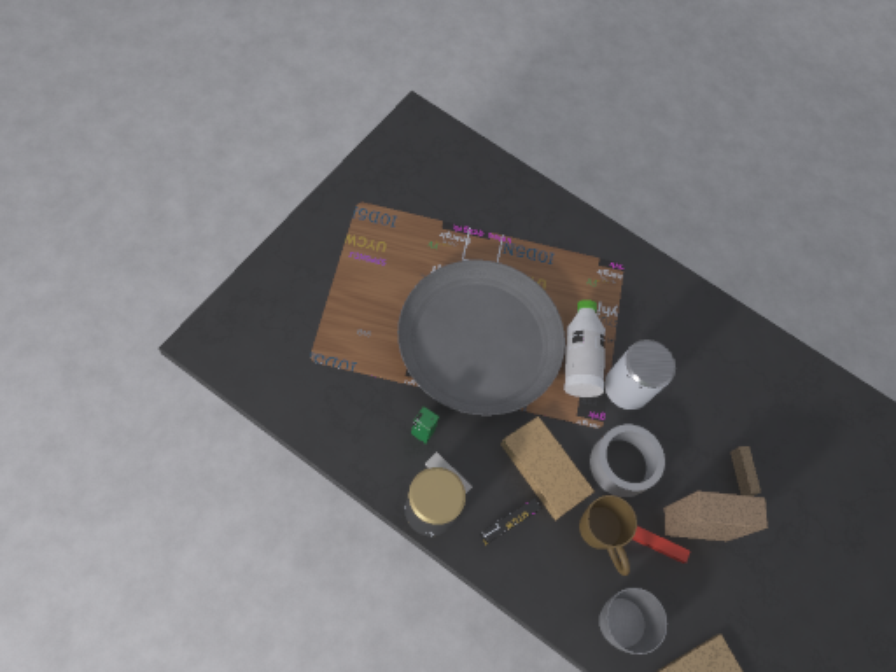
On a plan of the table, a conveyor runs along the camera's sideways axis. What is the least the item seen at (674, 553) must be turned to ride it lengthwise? 24 deg
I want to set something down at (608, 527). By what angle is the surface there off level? 1 deg
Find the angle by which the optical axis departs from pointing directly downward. 24 deg
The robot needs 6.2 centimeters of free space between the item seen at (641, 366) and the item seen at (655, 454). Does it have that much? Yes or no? No
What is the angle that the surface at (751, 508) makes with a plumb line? 90 deg
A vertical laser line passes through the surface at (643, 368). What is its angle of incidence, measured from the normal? 1 deg
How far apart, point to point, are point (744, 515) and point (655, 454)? 15.2 centimeters
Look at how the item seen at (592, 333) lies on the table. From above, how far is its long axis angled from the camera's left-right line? 84 deg
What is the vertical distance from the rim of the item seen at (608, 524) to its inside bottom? 5.1 centimeters
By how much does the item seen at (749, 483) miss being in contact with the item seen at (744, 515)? 3.9 centimeters
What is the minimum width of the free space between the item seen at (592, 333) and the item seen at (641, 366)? 1.0 centimeters
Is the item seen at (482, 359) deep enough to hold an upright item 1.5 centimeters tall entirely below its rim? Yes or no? Yes
